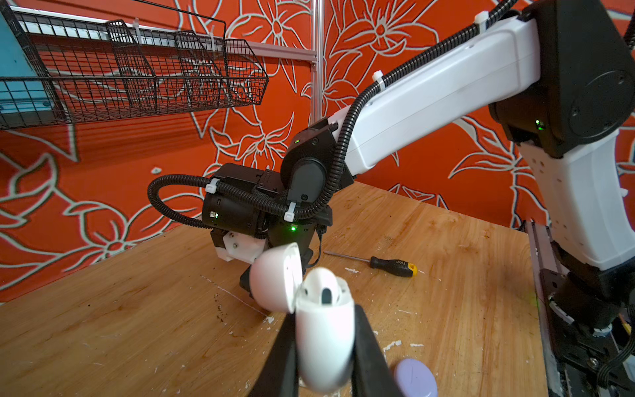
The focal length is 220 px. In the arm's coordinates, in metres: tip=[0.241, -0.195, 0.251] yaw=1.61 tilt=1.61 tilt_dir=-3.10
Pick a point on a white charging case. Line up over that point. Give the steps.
White charging case: at (324, 343)
Where the gripper would land: (321, 319)
Offset right in the image ~ 0.000 m
Offset up in the image ~ -0.021 m
Image right, in the arm's axes = (cos(yaw), sin(yaw)) = (cos(1.61), sin(1.61)) = (-0.039, 0.999)
Image up, in the arm's axes = (-sin(yaw), cos(yaw)) = (-0.999, -0.039)
Move = offset right * image right + offset up * image up = 0.000 * (-0.039, 0.999) + (-0.021) * (-0.999, -0.039) = (0.021, 0.001) m
New position = tip + move = (0.241, -0.195) + (0.021, 0.001) = (0.262, -0.194) m
Length of the move = sqrt(0.021**2 + 0.001**2) = 0.021 m
Lined up already (within 0.02 m)? 0.021 >= 0.02, so no
